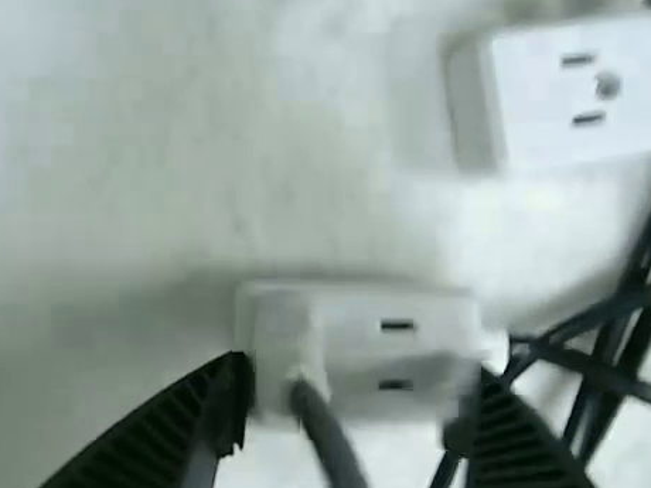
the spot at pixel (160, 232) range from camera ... 14.3 centimetres
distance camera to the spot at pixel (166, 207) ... 14.3 centimetres
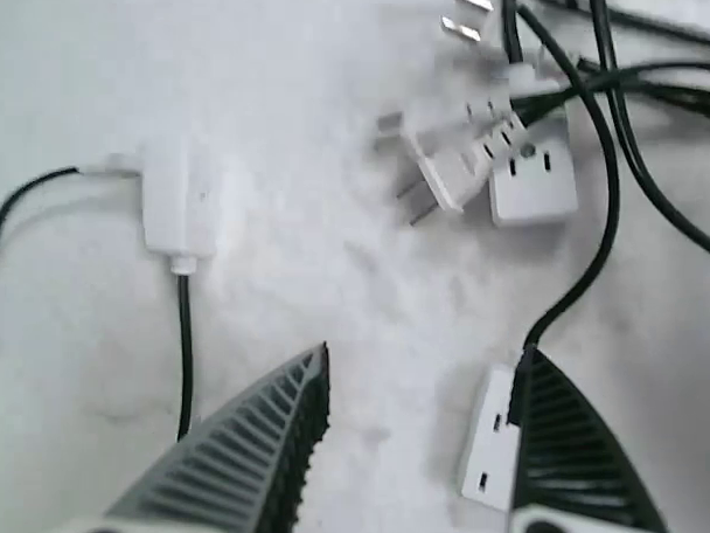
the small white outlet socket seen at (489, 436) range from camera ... 19.7 centimetres
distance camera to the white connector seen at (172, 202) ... 19.7 centimetres
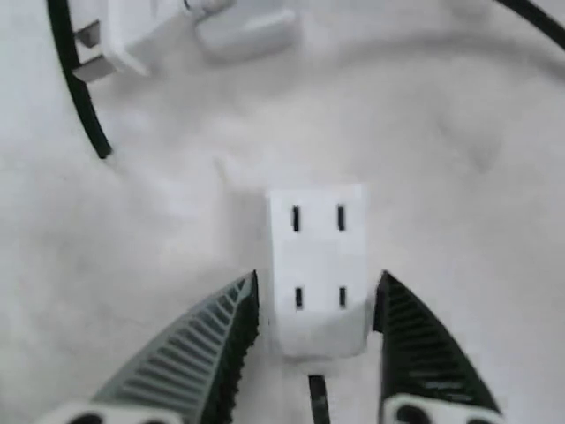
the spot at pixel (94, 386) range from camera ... 15.2 centimetres
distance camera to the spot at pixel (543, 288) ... 12.4 centimetres
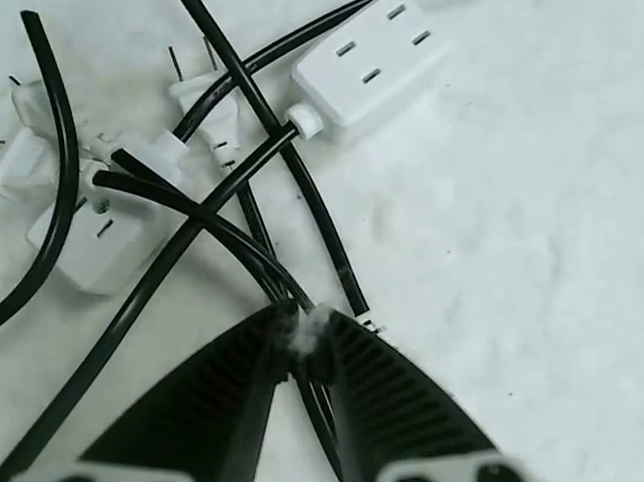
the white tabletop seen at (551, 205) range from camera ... 17.7 centimetres
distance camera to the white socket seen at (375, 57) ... 16.5 centimetres
